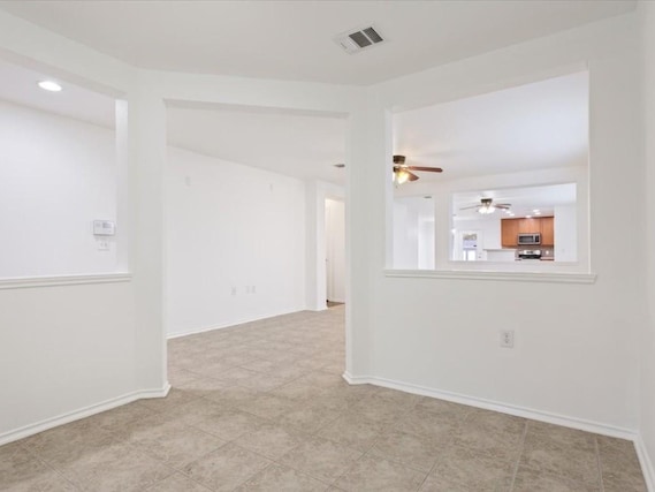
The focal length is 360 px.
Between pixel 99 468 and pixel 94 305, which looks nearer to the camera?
pixel 99 468

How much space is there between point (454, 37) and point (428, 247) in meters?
12.1

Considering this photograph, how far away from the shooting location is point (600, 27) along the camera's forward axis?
7.42 ft

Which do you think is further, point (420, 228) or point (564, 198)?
point (420, 228)

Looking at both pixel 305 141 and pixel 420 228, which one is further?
pixel 420 228

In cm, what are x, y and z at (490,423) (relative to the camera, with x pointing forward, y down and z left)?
(235, 114, -104)

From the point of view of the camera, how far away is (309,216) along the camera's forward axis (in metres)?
6.94

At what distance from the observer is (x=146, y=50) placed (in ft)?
8.15

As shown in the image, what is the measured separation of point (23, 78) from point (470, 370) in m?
4.16

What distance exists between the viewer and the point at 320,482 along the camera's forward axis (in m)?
1.71

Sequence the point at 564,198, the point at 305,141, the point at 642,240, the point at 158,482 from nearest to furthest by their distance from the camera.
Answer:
1. the point at 158,482
2. the point at 642,240
3. the point at 305,141
4. the point at 564,198

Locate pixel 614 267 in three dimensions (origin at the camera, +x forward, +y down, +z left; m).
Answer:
(2.21, 0.13, -1.70)

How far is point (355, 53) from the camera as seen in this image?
260 centimetres

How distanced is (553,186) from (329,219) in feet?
15.2

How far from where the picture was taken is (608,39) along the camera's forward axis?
224 centimetres

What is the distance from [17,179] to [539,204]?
11412 mm

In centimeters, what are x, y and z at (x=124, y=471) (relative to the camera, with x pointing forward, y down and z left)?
(175, 113, 102)

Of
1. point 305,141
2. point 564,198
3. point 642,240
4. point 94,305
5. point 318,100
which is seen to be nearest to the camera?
point 642,240

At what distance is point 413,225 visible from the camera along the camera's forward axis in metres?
11.3

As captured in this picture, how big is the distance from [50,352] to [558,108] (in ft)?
16.1

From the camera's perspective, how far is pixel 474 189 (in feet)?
23.6

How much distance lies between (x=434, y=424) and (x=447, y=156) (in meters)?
4.26

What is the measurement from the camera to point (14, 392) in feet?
6.75
